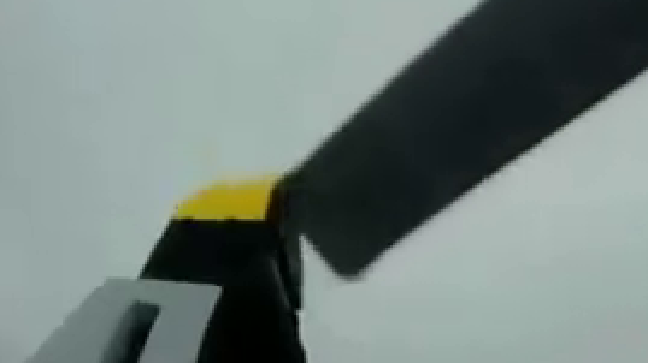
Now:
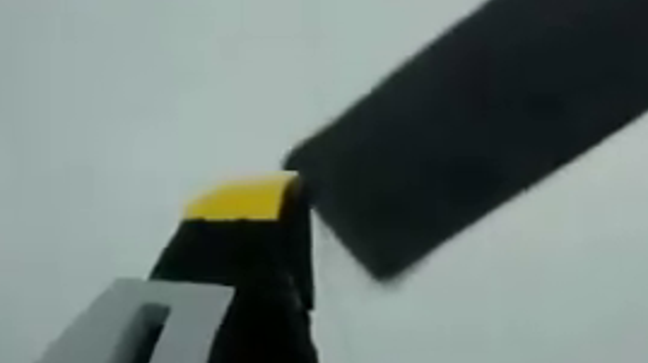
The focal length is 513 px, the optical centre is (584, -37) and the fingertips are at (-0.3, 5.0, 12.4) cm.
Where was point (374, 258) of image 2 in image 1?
[345, 261]
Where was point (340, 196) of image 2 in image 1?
[319, 215]
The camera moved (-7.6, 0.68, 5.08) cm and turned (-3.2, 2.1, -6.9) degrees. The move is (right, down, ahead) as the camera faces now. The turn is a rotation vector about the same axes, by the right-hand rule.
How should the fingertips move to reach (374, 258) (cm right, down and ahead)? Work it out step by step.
Same point in image 1: (345, 261)
Lens distortion: too large to triangulate
Depth ≈ 19.8 cm
Right of the camera ≈ -9.9 cm
Down from the camera ≈ 14.0 cm
Offset = (right, down, depth) - fingertips = (-9.9, 14.0, 19.8) - (-0.3, 5.0, 12.4) = (-9.6, 9.0, 7.4) cm
Would closing now pinch that exact spot? no
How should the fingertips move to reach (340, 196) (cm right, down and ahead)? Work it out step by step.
Same point in image 1: (319, 215)
Lens distortion: too large to triangulate
Depth ≈ 21.7 cm
Right of the camera ≈ -12.3 cm
Down from the camera ≈ 11.7 cm
Offset = (right, down, depth) - fingertips = (-12.3, 11.7, 21.7) - (-0.3, 5.0, 12.4) = (-12.0, 6.7, 9.3) cm
Would closing now pinch that exact spot? no
